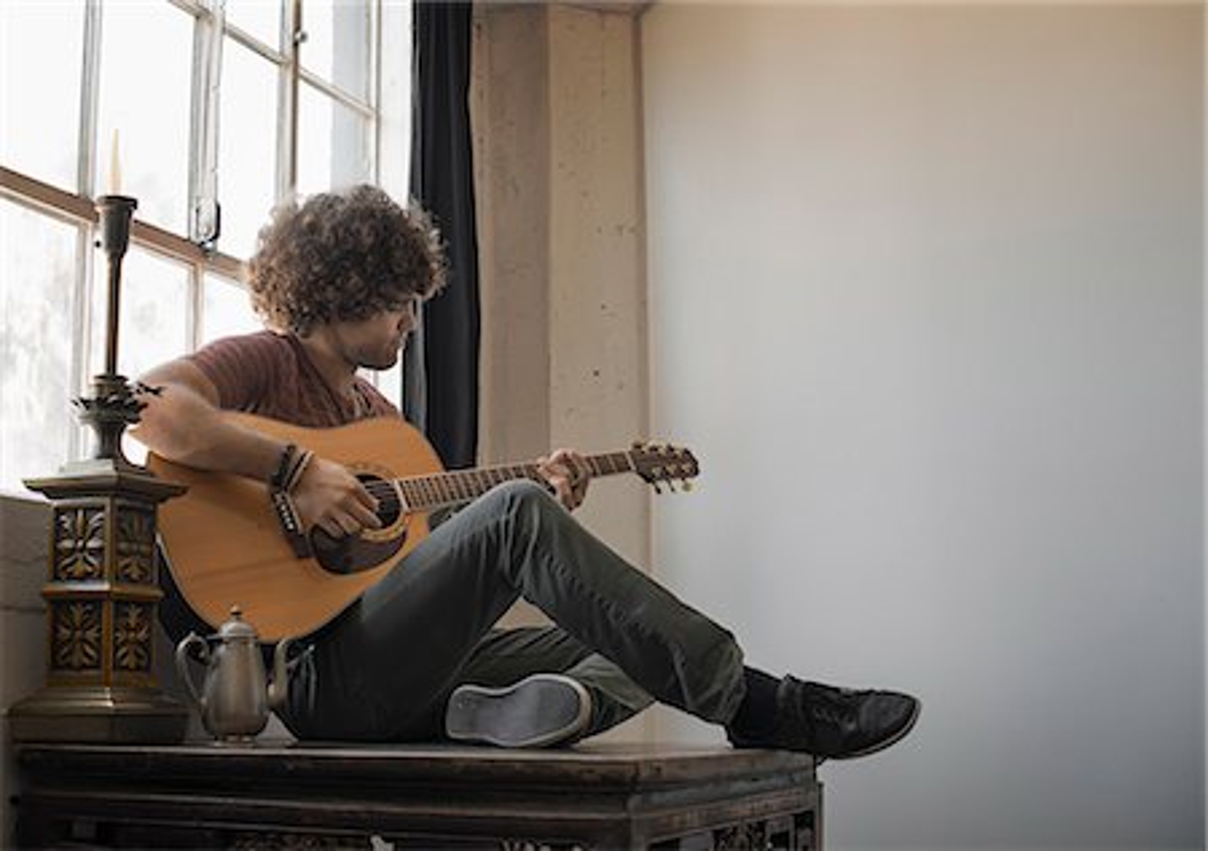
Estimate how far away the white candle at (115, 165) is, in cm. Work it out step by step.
Opposite edges: (115, 128), (114, 194)
True span: about 9.0 cm
Apparent span = sqrt((115 - 114)^2 + (194 - 128)^2) = 66 px
Focal length: about 1730 px
Depth = focal length * true span / apparent span = 1730 * 9.0 / 66 = 235.9 cm
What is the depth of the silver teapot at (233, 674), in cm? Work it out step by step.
Opposite edges: (233, 606), (233, 742)
True span: about 17.9 cm
Apparent span = 742 - 606 = 136 px
Depth = focal length * true span / apparent span = 1730 * 17.9 / 136 = 227.7 cm
